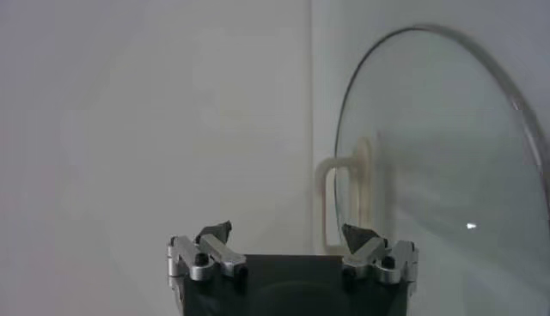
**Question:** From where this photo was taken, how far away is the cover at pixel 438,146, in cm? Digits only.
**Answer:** 18.2

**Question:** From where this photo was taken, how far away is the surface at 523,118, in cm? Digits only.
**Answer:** 12.6

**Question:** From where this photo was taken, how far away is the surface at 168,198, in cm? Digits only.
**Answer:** 53.4

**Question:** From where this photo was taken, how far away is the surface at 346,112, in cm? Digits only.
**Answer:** 33.8

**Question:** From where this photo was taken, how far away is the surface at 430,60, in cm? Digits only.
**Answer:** 18.4

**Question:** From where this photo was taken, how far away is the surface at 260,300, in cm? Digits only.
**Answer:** 12.9

